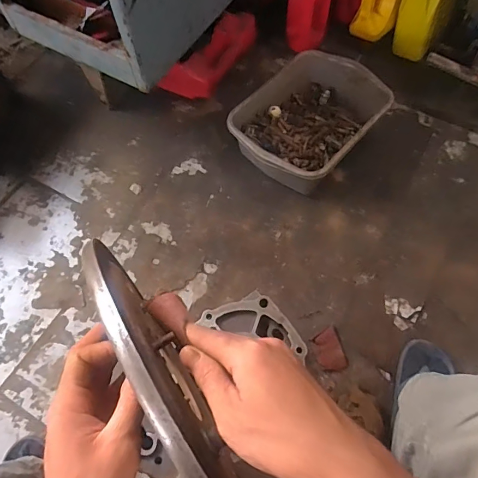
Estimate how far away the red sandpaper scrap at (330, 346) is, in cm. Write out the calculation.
Edge pixels: (324, 329), (339, 371)
True size ≈ 8.8 cm
Size in the image = √((339 - 324)² + (371 - 329)²) = 45 px
Focal length ≈ 410 px
Distance = focal length · true size / size in the image = 410 · 8.8 / 45 = 80.2 cm
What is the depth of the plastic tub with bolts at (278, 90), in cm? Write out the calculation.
Edge pixels: (360, 63), (259, 169)
True size ≈ 34.4 cm
Size in the image = √((360 - 259)² + (169 - 63)²) = 146 px
Distance = focal length · true size / size in the image = 410 · 34.4 / 146 = 96.6 cm
